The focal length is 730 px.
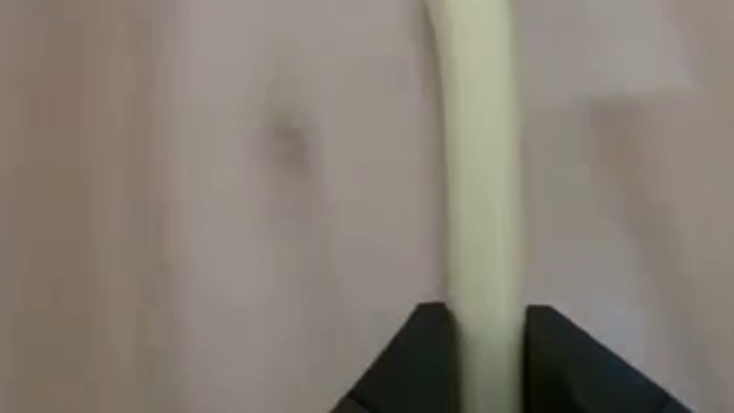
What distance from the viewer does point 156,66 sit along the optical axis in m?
0.131

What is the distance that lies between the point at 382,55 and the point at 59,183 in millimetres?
57

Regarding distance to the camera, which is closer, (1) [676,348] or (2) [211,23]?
(1) [676,348]

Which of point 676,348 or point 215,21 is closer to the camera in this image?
point 676,348

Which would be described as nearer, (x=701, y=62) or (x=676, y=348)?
(x=676, y=348)

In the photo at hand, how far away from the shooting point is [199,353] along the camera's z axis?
10.8 cm

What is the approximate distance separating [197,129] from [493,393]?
64 millimetres

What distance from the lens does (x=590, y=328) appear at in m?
0.108

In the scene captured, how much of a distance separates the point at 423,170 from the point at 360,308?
0.081ft

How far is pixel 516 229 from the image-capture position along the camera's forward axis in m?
0.114

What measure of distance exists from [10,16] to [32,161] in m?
0.031

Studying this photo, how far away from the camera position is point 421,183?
0.117 meters

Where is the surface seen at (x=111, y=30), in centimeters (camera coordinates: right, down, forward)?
(-4.5, -3.1, 13.4)

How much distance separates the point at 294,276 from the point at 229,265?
0.010m

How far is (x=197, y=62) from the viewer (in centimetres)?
13.0

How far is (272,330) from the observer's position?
0.359ft

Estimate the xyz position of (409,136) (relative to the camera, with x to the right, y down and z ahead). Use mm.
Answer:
(7, -12, 121)

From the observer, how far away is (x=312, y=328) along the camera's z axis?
10.9 cm

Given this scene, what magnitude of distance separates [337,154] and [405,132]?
1.2 cm

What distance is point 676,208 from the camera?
0.378 feet

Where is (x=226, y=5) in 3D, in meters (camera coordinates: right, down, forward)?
(-0.025, -0.036, 0.135)
